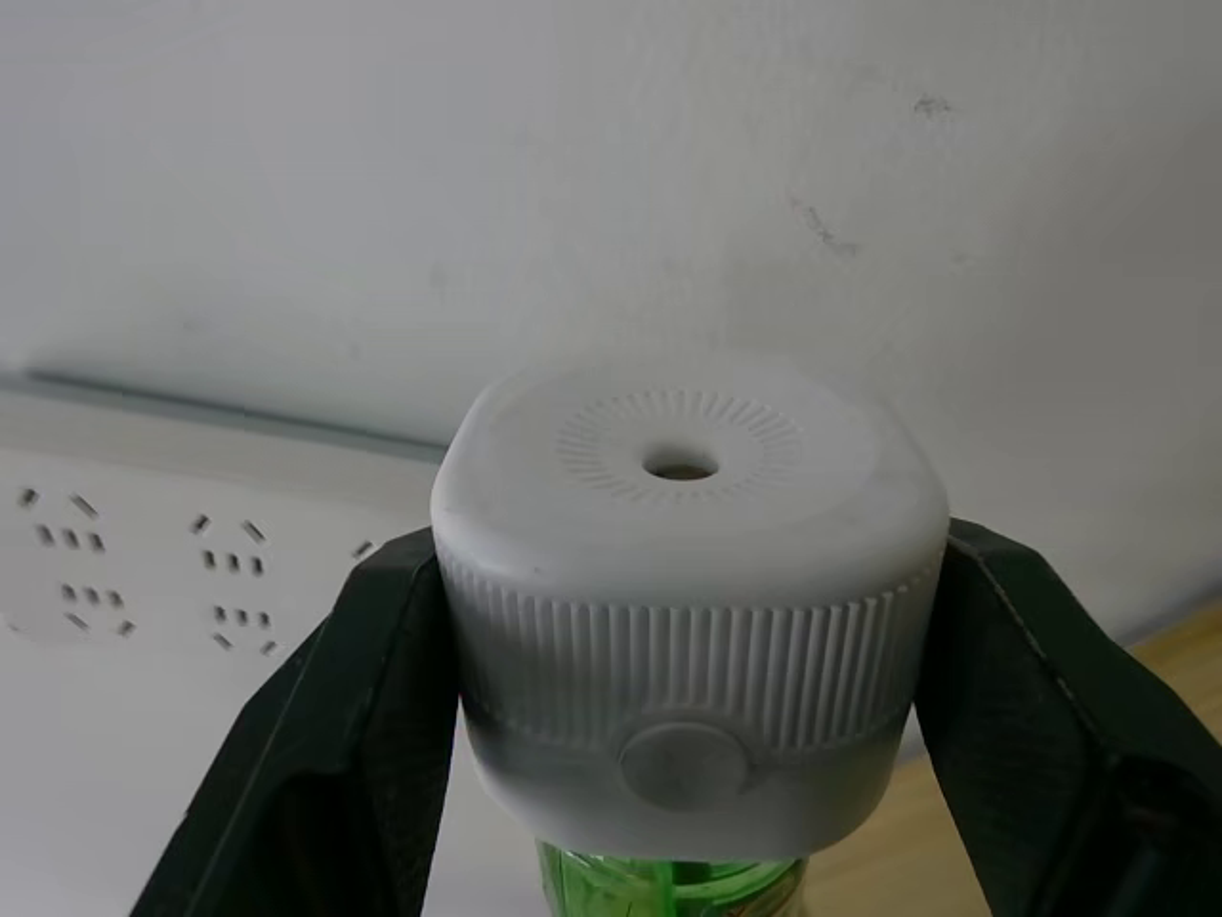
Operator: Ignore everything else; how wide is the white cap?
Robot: Best guess: 49 mm.
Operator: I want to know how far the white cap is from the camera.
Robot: About 68 mm.
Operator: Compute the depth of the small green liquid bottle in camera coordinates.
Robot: Roughly 101 mm.
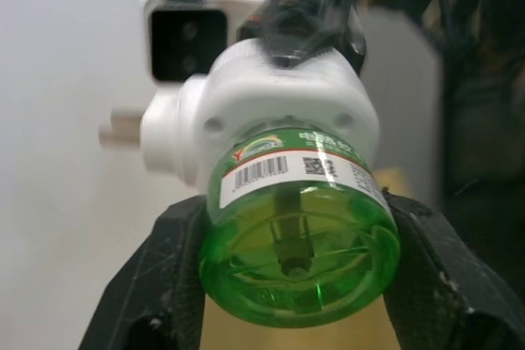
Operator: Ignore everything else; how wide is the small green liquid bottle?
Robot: Best guess: 36 mm.
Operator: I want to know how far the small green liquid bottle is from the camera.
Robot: About 75 mm.
